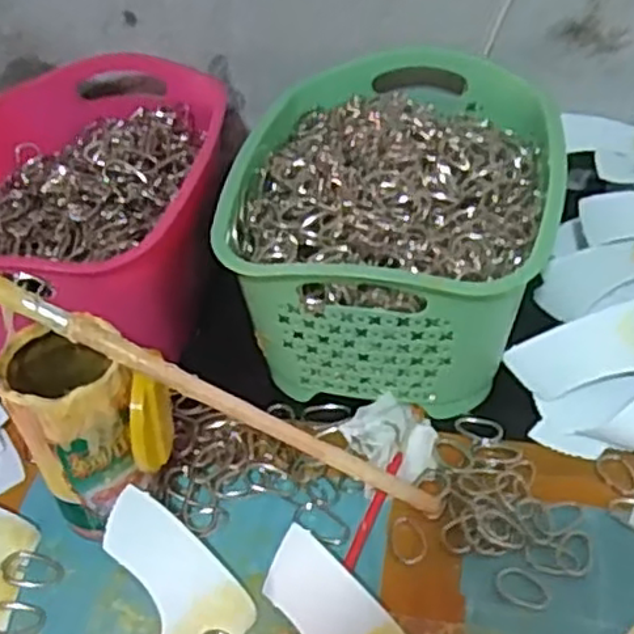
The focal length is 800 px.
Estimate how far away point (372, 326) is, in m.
0.496
